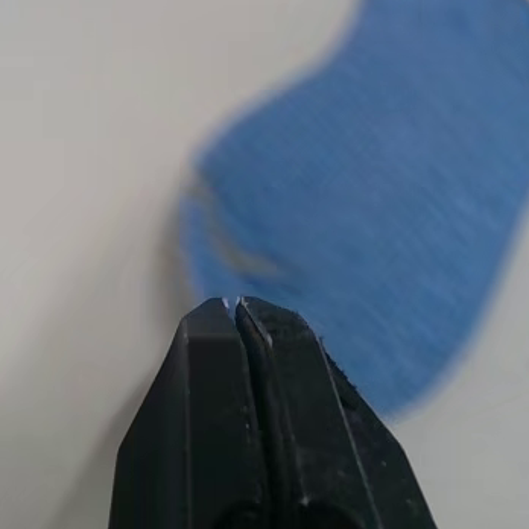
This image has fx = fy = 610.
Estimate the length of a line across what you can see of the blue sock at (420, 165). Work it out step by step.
Real span ~ 7.7 cm
Edge pixels: (297, 85), (515, 227)
Span in the image = sqrt((515 - 297)**2 + (227 - 85)**2) = 260 px
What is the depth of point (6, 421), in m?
0.12
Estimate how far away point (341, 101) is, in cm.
18.7
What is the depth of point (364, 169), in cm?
16.5
